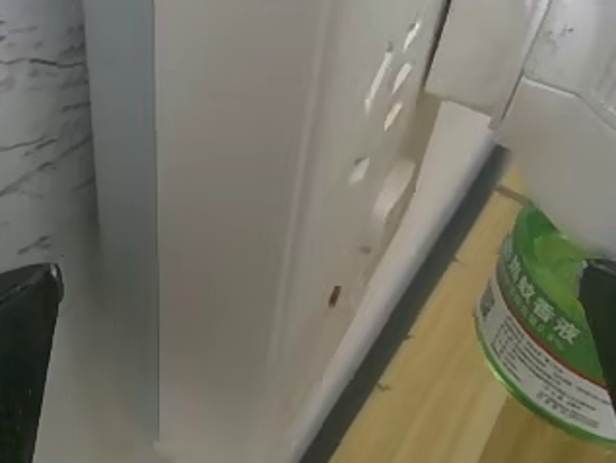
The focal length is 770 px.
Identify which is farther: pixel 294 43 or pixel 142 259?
pixel 142 259

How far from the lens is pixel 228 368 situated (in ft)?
0.362

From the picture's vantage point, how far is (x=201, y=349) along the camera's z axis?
4.31 inches

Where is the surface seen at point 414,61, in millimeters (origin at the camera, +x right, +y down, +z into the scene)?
(14, -23, 106)

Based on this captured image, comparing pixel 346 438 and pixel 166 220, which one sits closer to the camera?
pixel 166 220

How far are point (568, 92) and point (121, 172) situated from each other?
5.8 centimetres

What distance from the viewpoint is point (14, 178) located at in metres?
0.090

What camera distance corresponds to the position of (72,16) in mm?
87

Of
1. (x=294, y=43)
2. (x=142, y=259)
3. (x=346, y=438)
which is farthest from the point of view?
(x=346, y=438)

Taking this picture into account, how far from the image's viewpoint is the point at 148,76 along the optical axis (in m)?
0.086

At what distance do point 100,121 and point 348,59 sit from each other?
0.107 ft

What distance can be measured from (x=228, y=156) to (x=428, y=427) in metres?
0.284

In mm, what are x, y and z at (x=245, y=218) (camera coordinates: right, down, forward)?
(-8, -1, 92)

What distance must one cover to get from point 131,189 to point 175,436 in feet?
0.157

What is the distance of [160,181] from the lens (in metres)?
0.095

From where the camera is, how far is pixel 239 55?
0.079 meters

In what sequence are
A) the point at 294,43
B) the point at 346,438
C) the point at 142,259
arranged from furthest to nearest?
the point at 346,438 > the point at 142,259 > the point at 294,43

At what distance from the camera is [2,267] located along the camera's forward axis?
3.70 inches

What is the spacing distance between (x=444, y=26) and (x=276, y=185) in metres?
0.041

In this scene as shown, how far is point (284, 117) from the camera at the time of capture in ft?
0.269

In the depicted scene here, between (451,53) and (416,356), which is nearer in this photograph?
(451,53)

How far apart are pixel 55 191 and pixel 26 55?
0.067ft

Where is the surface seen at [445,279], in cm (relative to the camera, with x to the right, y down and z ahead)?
(7.1, 2.5, 41.1)
